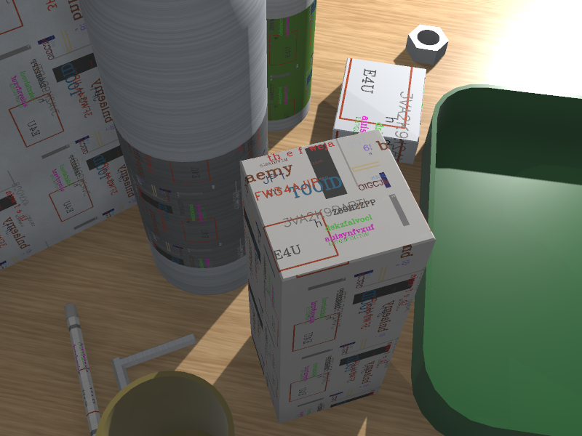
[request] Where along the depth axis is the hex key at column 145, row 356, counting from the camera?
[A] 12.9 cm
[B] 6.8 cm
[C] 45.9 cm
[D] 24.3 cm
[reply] [C]
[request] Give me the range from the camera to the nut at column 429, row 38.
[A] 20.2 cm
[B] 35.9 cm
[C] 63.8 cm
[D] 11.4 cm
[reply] [C]
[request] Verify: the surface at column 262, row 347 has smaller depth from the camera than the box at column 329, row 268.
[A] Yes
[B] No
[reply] [B]
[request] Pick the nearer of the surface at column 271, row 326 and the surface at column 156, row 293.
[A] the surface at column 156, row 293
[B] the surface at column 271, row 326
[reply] [B]
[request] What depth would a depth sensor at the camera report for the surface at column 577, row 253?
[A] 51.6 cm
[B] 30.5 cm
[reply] [A]
